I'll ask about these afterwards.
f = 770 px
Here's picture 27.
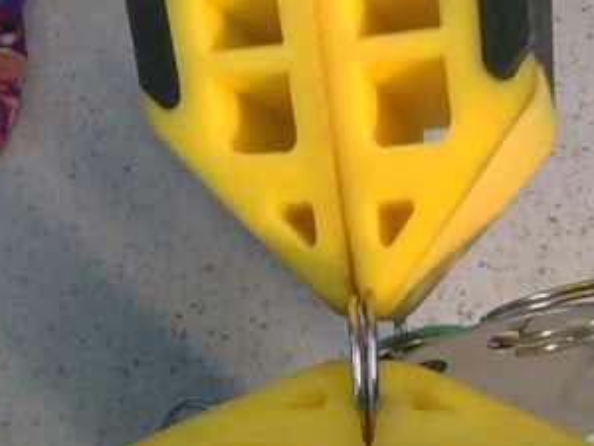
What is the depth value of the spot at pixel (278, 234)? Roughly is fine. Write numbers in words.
ninety-seven millimetres
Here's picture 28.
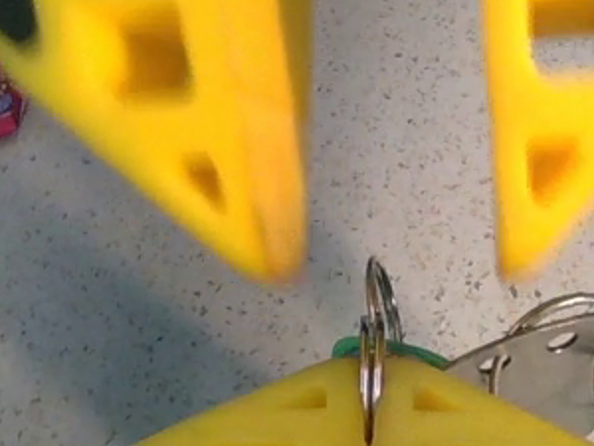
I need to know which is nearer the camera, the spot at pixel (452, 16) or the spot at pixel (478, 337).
the spot at pixel (478, 337)
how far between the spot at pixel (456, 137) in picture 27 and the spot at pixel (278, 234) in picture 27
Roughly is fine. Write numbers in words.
twenty-six millimetres
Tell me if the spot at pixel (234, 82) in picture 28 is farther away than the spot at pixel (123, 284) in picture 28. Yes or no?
no
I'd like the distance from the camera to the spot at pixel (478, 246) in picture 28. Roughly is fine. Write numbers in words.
three hundred ten millimetres
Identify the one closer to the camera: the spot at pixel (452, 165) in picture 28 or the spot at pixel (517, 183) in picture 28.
the spot at pixel (517, 183) in picture 28
